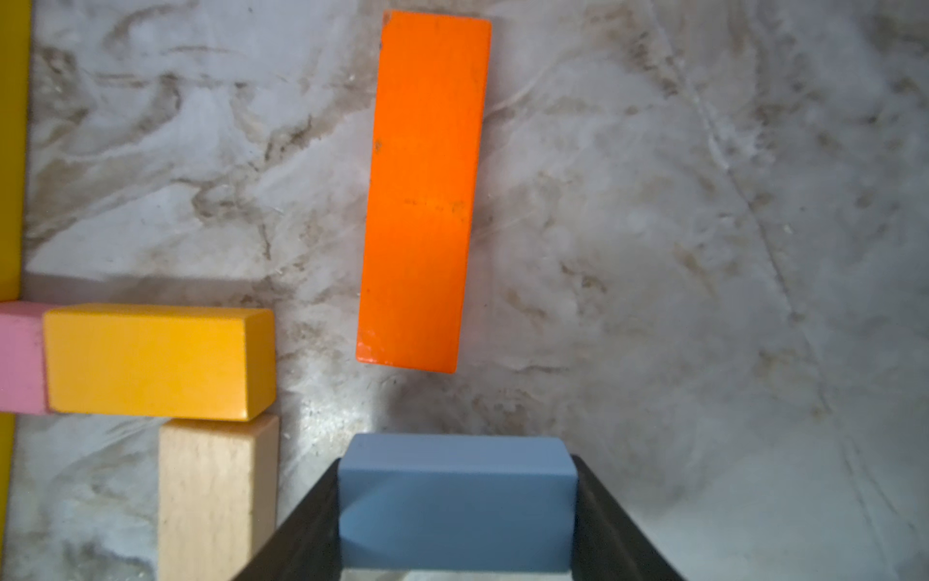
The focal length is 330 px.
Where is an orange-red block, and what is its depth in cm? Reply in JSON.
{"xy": [422, 191], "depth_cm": 8.8}
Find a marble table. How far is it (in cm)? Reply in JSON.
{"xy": [703, 252], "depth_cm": 10.1}
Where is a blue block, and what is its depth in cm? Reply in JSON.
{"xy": [457, 497], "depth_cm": 8.1}
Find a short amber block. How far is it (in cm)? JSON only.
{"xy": [151, 362], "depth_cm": 9.4}
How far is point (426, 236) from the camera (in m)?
0.089
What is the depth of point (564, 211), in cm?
10.1
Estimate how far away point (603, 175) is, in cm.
10.0
